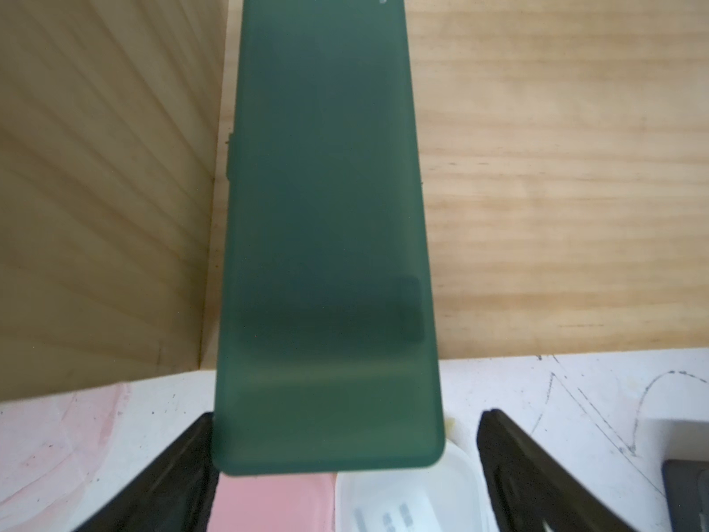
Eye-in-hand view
From where the picture was taken, the green case seen at (329,383) is about 0.09 m away.
